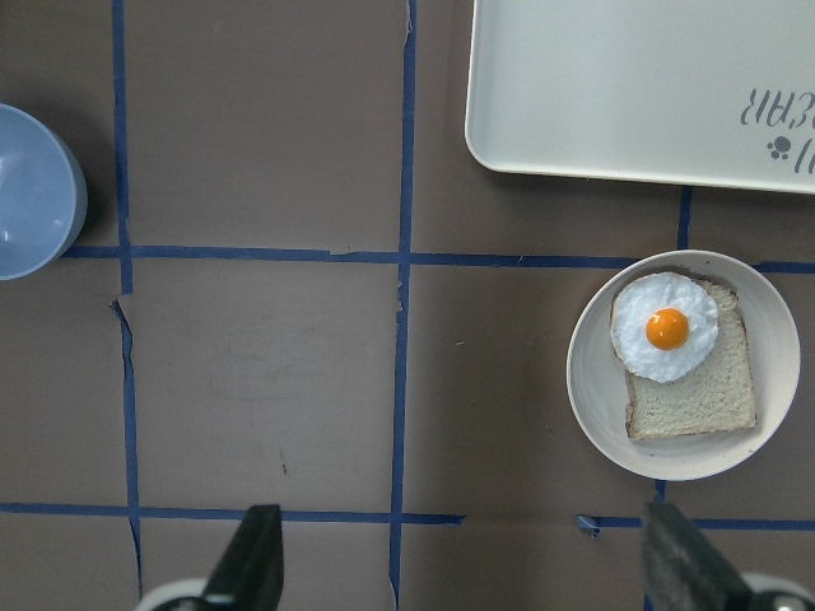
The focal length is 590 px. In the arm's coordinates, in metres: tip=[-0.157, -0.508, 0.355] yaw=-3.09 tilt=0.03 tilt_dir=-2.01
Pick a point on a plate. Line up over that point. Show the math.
Plate: pixel (595, 374)
Going straight down, the gripper lands at: (422, 337)
Error right in the picture ≈ 0.151 m
Error up in the picture ≈ -0.035 m
Picture right, in the arm's axes = (cos(yaw), sin(yaw)) = (cos(-3.09), sin(-3.09)) = (-0.999, -0.052)
Picture up, in the arm's axes = (-sin(yaw), cos(yaw)) = (0.052, -0.999)
Move = error right × picture right + error up × picture up = 0.151 × (-0.999, -0.052) + (-0.035) × (0.052, -0.999) = (-0.153, 0.027) m
Goal = tip + move = (-0.157, -0.508) + (-0.153, 0.027) = (-0.310, -0.481) m
Length of the move = √((-0.153)² + 0.027²) = 0.155 m
Lined up before moving (within 0.02 m)? 0.155 ≥ 0.02, so no
